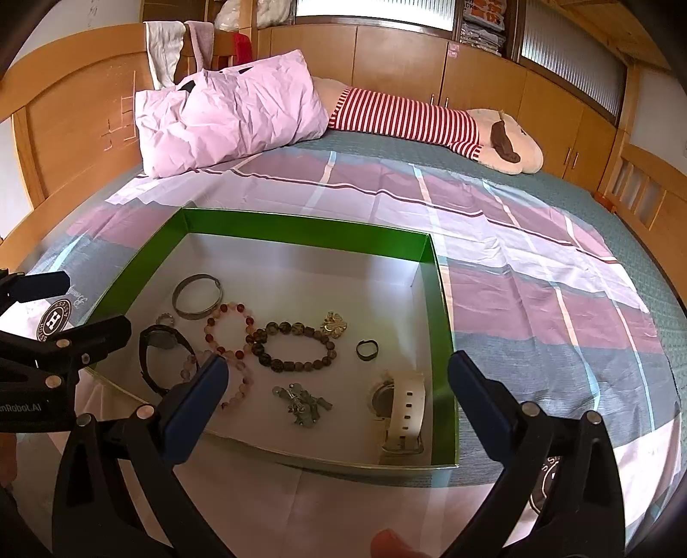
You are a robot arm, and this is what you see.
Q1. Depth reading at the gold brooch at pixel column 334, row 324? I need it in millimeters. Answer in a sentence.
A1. It's about 234 mm away.

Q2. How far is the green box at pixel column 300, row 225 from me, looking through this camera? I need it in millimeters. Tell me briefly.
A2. 254 mm or so.

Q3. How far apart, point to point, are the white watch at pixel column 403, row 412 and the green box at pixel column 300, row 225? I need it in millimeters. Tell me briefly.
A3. Just about 191 mm.

